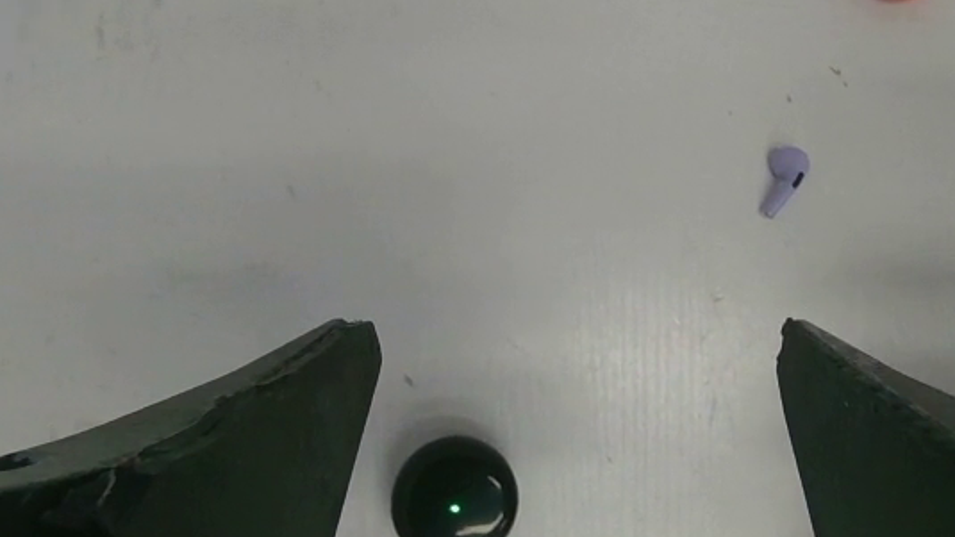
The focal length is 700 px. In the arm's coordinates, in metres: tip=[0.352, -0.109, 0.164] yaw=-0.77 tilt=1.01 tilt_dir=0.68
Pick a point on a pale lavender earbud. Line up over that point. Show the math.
Pale lavender earbud: at (788, 161)
Going straight down, the gripper lands at: (510, 333)
Error right in the picture ≈ 0.121 m
Error up in the picture ≈ 0.077 m
Picture right, in the arm's axes = (cos(yaw), sin(yaw)) = (cos(-0.77), sin(-0.77)) = (0.718, -0.696)
Picture up, in the arm's axes = (-sin(yaw), cos(yaw)) = (0.696, 0.718)
Move = error right × picture right + error up × picture up = 0.121 × (0.718, -0.696) + 0.077 × (0.696, 0.718) = (0.140, -0.029) m
New position = tip + move = (0.352, -0.109) + (0.140, -0.029) = (0.492, -0.138) m
Distance to move = √(0.140² + (-0.029)²) = 0.143 m
Lined up before moving (within 0.02 m)? 0.143 ≥ 0.02, so no
